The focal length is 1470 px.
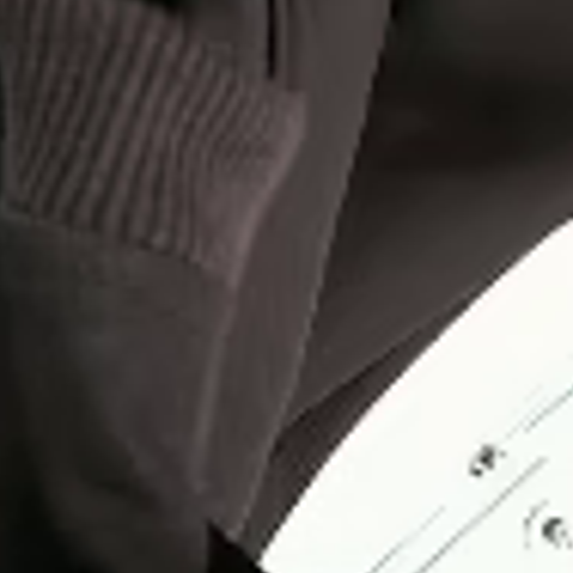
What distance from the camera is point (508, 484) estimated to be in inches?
16.72

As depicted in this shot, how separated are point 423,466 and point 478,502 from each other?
0.022 metres

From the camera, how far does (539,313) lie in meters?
0.416

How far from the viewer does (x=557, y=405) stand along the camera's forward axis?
1.396 ft

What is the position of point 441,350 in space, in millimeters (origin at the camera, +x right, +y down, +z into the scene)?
(42, 18, 409)

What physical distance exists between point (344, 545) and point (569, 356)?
8.3cm

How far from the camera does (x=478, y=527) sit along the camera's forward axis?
0.424m

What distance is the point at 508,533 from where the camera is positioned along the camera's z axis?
428 millimetres

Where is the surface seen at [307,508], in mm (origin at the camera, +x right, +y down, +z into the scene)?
(6, 61, 404)

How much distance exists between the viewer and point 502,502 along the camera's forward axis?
16.74 inches

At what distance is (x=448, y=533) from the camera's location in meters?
0.421

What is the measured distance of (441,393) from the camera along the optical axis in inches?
16.17

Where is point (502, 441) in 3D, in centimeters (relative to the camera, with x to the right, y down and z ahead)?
(6.1, 4.4, 42.1)

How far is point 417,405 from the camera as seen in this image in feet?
1.341
